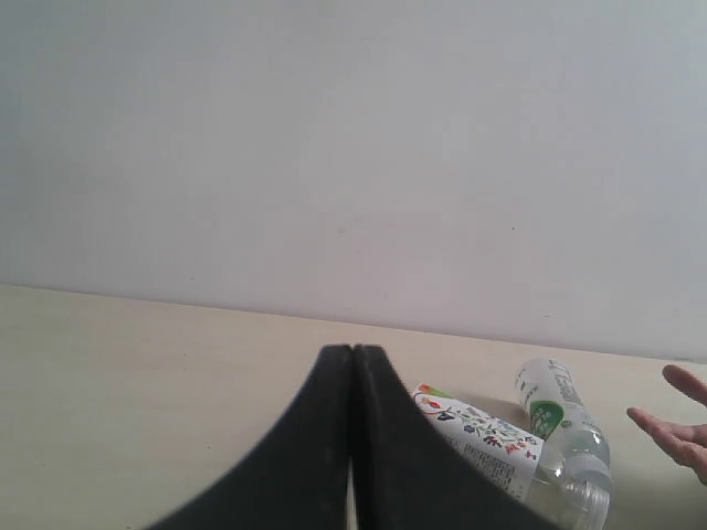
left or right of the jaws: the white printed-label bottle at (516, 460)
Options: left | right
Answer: right
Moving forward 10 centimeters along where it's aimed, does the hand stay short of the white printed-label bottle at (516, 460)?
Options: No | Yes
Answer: Yes
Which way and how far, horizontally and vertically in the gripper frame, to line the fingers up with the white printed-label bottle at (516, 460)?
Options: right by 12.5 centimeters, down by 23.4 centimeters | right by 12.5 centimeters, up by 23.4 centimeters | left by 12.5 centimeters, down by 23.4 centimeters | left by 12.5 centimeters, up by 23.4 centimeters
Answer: right by 12.5 centimeters, down by 23.4 centimeters
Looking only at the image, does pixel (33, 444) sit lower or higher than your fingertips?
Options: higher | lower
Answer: lower
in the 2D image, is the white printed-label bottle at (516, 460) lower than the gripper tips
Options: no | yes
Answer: yes
